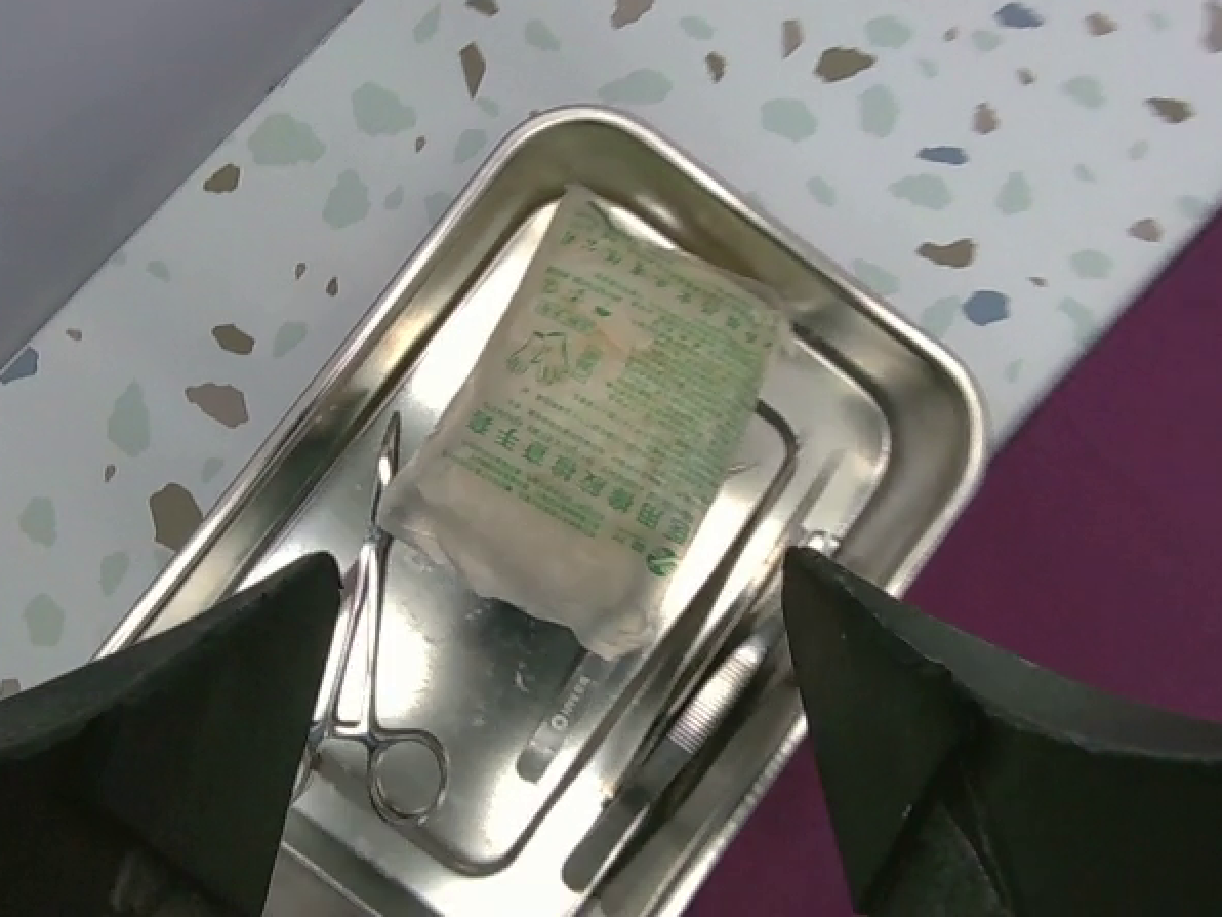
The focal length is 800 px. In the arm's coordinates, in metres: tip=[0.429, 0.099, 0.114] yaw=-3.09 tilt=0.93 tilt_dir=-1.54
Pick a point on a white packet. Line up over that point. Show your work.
White packet: at (566, 474)
Going straight down, the gripper lands at: (564, 544)
Error right in the image ≈ 0.000 m
Error up in the image ≈ 0.019 m
Image right, in the arm's axes = (cos(yaw), sin(yaw)) = (cos(-3.09), sin(-3.09)) = (-0.999, -0.052)
Image up, in the arm's axes = (-sin(yaw), cos(yaw)) = (0.052, -0.999)
Move = error right · image right + error up · image up = 0.000 · (-0.999, -0.052) + 0.019 · (0.052, -0.999) = (0.001, -0.019) m
Target = tip + move = (0.429, 0.099) + (0.001, -0.019) = (0.430, 0.080) m
Distance to move = √(0.001² + (-0.019)²) = 0.019 m
Lined up before moving (within 0.02 m)? 0.019 < 0.02, so yes
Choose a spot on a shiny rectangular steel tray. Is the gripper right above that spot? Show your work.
Shiny rectangular steel tray: at (864, 446)
Going straight down, the gripper lands at: (564, 544)
Error right in the image ≈ 0.096 m
Error up in the image ≈ 0.030 m
Image right, in the arm's axes = (cos(yaw), sin(yaw)) = (cos(-3.09), sin(-3.09)) = (-0.999, -0.052)
Image up, in the arm's axes = (-sin(yaw), cos(yaw)) = (0.052, -0.999)
Move = error right · image right + error up · image up = 0.096 · (-0.999, -0.052) + 0.030 · (0.052, -0.999) = (-0.094, -0.035) m
Target = tip + move = (0.429, 0.099) + (-0.094, -0.035) = (0.335, 0.064) m
Distance to move = √((-0.094)² + (-0.035)²) = 0.100 m
Lined up (within 0.02 m)? 0.100 ≥ 0.02, so no
